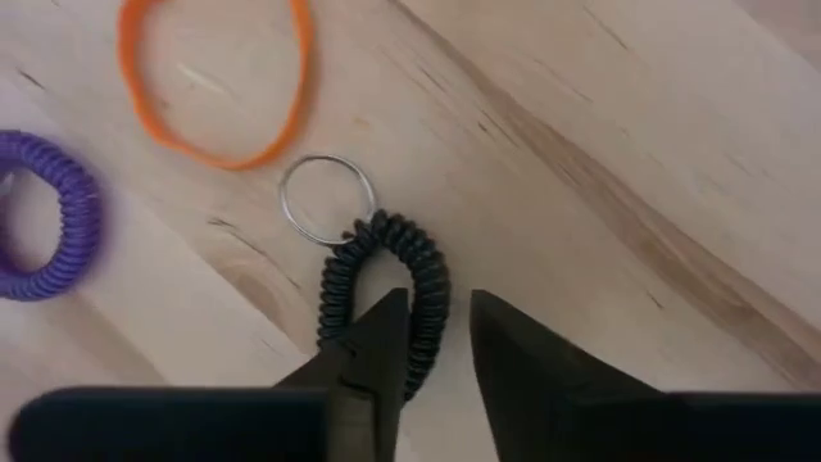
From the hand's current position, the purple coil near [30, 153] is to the left.
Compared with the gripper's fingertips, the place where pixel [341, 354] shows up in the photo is lower.
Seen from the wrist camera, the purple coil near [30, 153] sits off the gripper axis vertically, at 0.03 m up.
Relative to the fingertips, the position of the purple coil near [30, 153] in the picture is higher.
